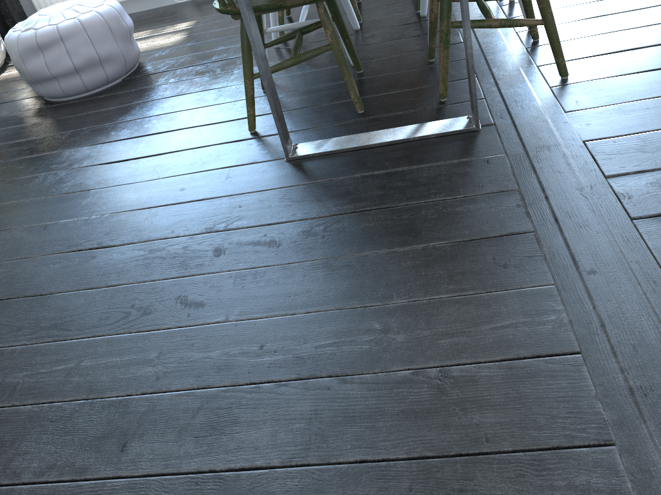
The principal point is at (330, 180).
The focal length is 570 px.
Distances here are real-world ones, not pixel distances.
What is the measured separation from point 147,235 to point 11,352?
45 cm

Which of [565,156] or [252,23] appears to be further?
[252,23]

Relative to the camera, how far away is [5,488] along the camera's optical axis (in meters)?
1.05

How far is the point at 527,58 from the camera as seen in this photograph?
2.06 meters

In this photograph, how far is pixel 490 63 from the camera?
208cm

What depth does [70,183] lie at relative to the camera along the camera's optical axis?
2045 mm

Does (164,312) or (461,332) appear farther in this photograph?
(164,312)

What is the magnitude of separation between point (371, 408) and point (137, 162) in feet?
4.56

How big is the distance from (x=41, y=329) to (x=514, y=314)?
112 centimetres

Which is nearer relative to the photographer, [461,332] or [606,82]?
[461,332]

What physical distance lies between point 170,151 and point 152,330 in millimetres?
903

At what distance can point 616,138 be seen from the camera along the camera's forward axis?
1.54 m

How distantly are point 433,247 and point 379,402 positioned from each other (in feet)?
1.39

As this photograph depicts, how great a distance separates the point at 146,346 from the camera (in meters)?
1.28

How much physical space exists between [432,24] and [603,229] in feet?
3.70

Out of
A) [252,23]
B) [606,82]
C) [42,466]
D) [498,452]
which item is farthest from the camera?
[606,82]

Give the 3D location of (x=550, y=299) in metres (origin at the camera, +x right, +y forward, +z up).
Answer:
(0.44, 1.14, -0.24)

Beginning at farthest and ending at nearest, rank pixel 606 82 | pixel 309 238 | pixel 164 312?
pixel 606 82, pixel 309 238, pixel 164 312

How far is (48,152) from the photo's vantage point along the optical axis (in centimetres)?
232

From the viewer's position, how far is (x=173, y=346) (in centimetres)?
126

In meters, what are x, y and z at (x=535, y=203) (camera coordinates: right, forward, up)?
(0.50, 1.39, -0.06)

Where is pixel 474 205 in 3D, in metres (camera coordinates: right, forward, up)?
(0.36, 1.44, -0.06)

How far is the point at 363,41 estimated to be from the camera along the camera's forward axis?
102 inches
